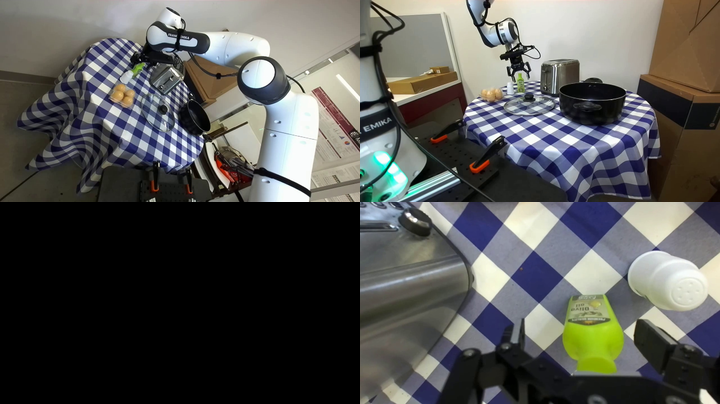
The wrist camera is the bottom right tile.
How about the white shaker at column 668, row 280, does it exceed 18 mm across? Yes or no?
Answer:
Yes.
